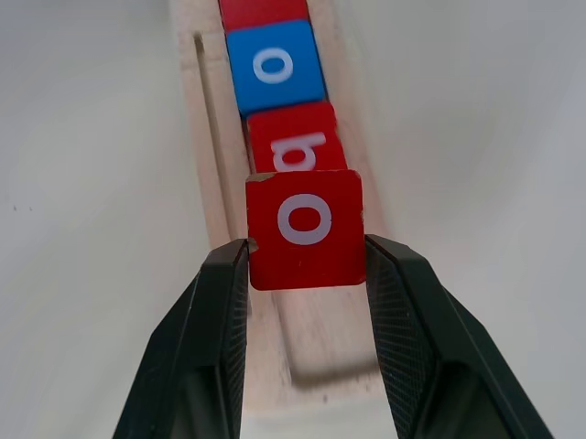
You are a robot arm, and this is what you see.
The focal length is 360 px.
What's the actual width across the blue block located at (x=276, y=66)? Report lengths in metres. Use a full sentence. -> For the blue block located at (x=276, y=66), the width is 0.033 m.
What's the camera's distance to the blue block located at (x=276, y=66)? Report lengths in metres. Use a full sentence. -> The distance from the camera to the blue block located at (x=276, y=66) is 0.138 m.
